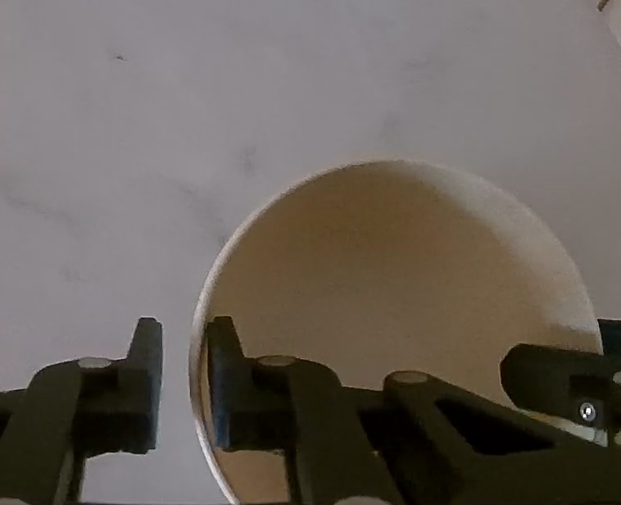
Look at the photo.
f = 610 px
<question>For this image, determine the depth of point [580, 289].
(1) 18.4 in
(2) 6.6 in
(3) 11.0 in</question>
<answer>2</answer>
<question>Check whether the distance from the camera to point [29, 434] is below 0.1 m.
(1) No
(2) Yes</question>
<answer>2</answer>
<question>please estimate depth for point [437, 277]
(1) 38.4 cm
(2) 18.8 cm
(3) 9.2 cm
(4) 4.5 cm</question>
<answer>2</answer>
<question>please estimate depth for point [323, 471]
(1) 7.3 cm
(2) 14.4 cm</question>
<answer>1</answer>
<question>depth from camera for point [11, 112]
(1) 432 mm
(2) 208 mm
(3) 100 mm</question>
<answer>2</answer>
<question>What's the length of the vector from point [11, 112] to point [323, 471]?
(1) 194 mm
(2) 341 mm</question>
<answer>1</answer>
